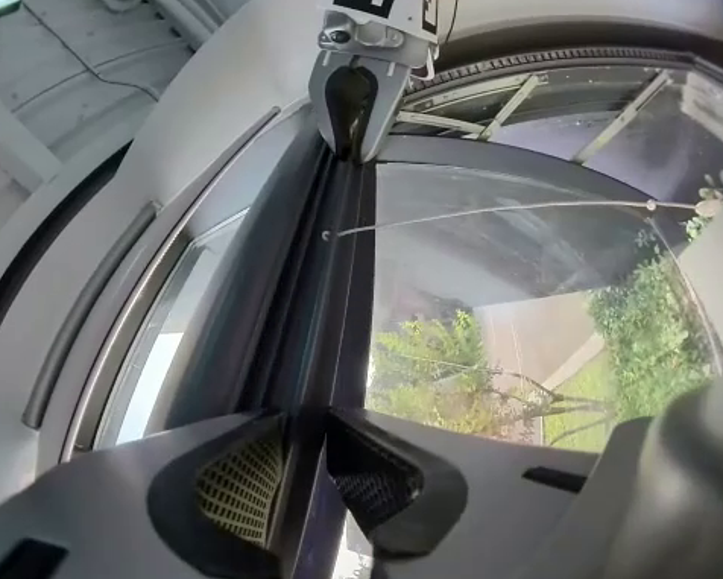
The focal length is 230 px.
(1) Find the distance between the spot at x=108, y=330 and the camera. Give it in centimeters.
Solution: 9.3 centimetres from the camera.
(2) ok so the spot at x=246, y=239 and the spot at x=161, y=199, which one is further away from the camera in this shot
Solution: That would be the spot at x=161, y=199.
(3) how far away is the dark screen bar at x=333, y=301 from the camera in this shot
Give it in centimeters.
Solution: 13.4 centimetres.
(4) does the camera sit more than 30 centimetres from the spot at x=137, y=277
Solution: no
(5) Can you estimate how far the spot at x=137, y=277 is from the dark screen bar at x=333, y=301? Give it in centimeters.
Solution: Approximately 15.0 centimetres.
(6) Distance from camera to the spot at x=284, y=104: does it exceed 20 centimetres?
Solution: yes
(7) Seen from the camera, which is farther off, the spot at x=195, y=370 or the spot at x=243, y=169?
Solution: My answer is the spot at x=243, y=169.
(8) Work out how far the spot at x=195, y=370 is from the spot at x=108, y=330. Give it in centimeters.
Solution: 7.9 centimetres or so.
